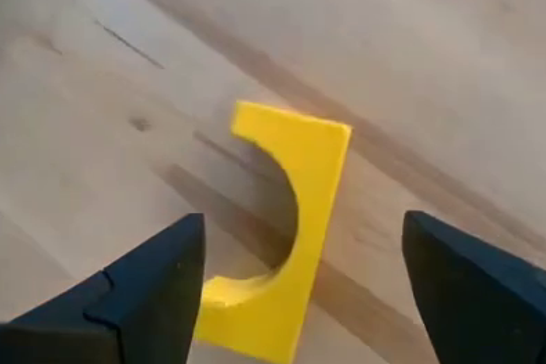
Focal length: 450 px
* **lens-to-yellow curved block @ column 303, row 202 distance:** 11 centimeters.
